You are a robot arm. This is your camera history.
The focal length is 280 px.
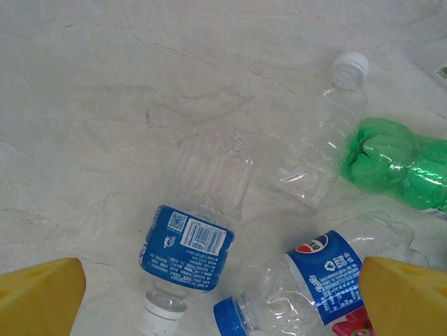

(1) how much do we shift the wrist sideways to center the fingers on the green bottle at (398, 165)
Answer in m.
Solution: 0.135 m right
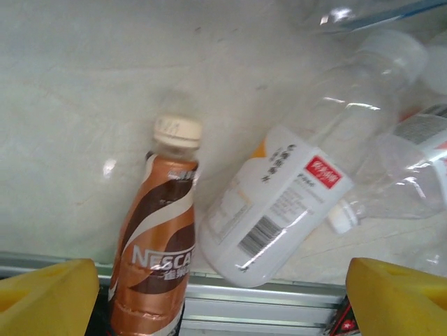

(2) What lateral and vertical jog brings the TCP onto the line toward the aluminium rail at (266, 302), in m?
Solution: 0.047 m right, 0.171 m down
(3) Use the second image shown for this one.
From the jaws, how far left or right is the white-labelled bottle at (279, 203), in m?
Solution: 0.036 m right
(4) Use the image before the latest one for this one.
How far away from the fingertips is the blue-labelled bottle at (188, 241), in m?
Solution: 0.095 m
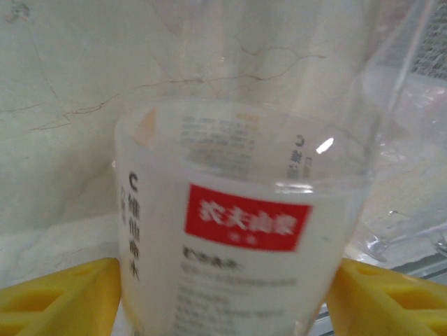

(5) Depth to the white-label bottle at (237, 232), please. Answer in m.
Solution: 0.050 m
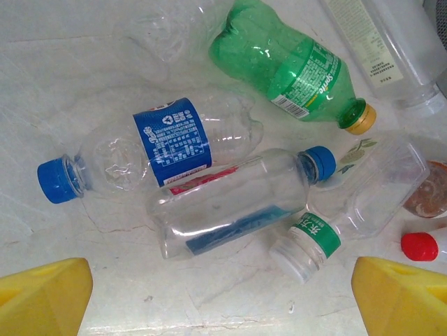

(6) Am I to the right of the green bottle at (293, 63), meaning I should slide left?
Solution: No
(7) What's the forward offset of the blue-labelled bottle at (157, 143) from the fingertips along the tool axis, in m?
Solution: 0.099 m
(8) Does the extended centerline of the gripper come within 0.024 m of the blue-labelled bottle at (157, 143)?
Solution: No
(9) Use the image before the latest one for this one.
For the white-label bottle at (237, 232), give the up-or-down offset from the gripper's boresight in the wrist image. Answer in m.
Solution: 0.040 m up
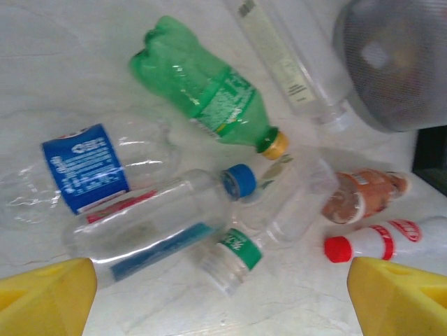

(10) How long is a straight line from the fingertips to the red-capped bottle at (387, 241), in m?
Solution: 0.313 m
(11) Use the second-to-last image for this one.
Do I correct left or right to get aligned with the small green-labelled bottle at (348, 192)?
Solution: Right
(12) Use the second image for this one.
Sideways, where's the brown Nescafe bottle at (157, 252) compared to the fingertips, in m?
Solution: 0.041 m left
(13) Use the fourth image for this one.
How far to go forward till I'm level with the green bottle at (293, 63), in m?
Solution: 0.158 m
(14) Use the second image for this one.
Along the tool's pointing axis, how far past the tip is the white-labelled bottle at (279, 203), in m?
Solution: 0.072 m
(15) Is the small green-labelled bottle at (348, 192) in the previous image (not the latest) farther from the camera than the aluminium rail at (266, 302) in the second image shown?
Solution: No
